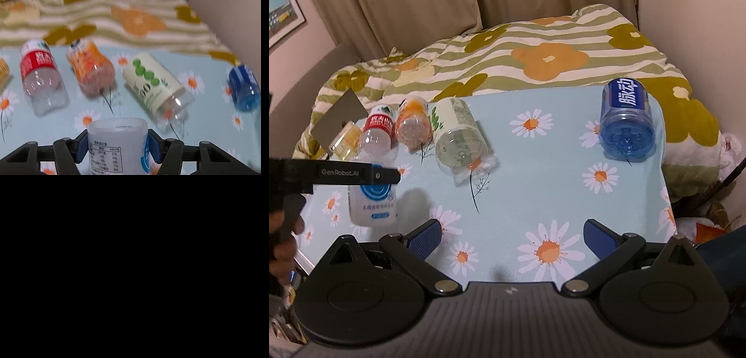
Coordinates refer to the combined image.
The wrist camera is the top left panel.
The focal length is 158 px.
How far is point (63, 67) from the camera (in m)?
0.297
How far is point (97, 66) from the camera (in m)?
0.232
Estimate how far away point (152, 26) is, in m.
0.727
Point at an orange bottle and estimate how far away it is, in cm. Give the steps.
Location: (90, 68)
Edges: (75, 74), (108, 58)
Span in pixels = sqrt((108 - 75)^2 + (74 - 58)^2) = 37 px
True span: about 5.9 cm
Distance from the camera = focal length * true span / span in pixels = 158 * 5.9 / 37 = 25.2 cm
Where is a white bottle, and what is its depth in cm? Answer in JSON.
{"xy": [118, 141], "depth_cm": 11.9}
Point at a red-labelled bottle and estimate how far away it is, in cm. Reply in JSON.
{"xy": [39, 75], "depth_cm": 21.8}
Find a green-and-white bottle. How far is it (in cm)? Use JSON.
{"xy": [153, 81], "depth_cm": 22.0}
